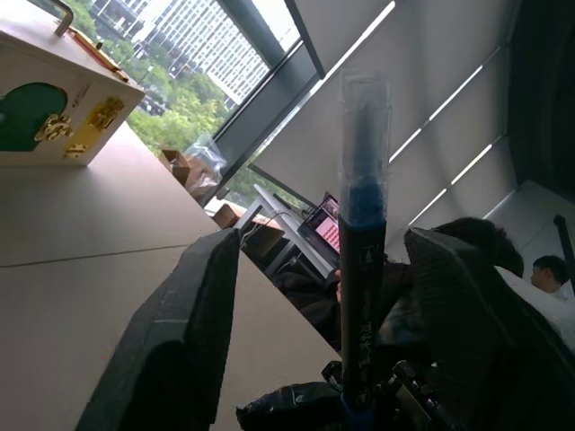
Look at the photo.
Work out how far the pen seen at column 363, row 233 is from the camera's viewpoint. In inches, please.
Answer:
~3.1in
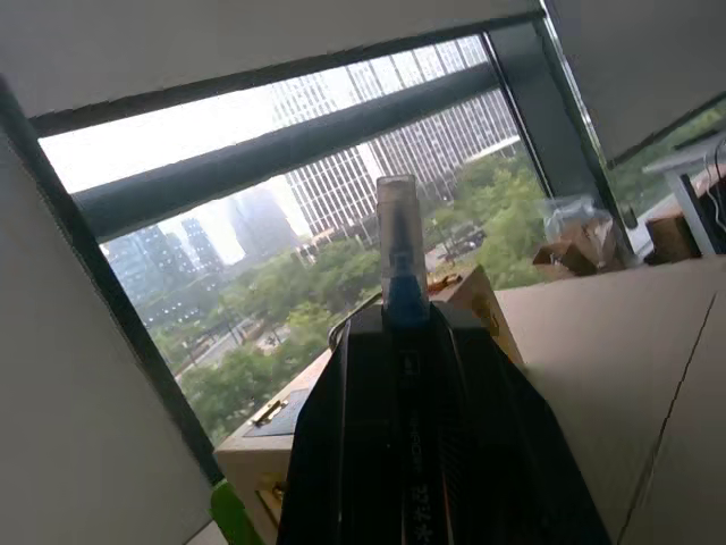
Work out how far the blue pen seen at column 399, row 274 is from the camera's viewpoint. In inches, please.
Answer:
~3.5in
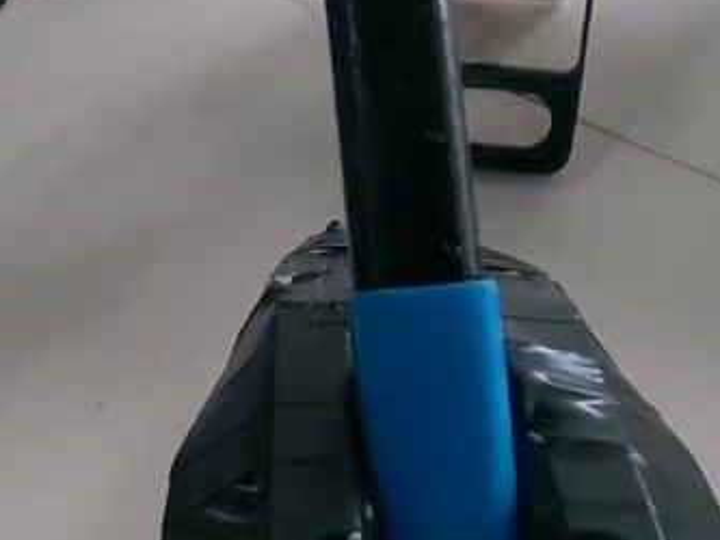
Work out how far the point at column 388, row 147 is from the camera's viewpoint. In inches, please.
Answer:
~2.5in
